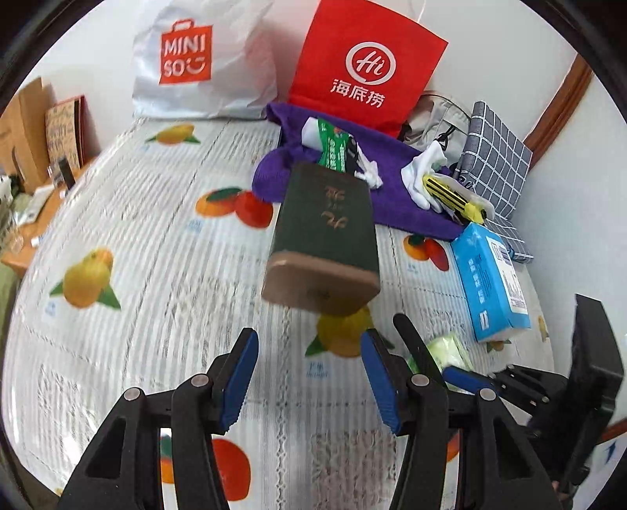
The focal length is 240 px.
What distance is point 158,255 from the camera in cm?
18.6

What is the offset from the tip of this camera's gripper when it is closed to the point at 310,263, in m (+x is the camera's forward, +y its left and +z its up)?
(0.023, -0.001, 0.041)

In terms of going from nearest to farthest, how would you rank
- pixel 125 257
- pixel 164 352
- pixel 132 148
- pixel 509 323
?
pixel 164 352 → pixel 125 257 → pixel 509 323 → pixel 132 148

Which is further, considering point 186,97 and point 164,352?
point 186,97

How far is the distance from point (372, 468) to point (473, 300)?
9.43 inches

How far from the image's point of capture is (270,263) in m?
0.154

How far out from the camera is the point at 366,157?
0.366 meters

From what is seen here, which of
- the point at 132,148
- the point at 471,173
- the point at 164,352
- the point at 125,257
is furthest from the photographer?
the point at 471,173

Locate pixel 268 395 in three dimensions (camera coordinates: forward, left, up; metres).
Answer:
(0.160, 0.030, -0.090)

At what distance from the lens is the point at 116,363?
13.0cm

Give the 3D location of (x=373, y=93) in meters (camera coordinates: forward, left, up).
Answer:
(0.327, -0.112, 0.316)

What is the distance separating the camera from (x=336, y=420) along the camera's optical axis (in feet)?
0.534

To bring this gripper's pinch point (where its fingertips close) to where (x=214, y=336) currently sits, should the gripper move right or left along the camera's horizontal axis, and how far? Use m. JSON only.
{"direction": "left", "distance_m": 0.072}

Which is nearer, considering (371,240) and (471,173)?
(371,240)

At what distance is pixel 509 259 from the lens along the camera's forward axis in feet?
0.881

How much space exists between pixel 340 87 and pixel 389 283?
34.0cm

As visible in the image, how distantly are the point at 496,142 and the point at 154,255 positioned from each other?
1.994 feet

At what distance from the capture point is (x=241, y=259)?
21.0 cm

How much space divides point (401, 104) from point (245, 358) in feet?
1.536

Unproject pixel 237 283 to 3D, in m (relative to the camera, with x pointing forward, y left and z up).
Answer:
(0.198, 0.061, -0.009)

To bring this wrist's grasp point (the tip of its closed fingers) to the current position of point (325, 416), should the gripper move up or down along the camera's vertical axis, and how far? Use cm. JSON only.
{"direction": "down", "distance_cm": 7.6}

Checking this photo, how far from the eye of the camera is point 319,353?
18.8cm

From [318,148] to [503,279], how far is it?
31.2 centimetres

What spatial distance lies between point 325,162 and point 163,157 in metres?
0.211

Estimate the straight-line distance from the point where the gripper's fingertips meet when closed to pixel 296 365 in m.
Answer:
0.060

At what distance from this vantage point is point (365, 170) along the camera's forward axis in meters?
0.311
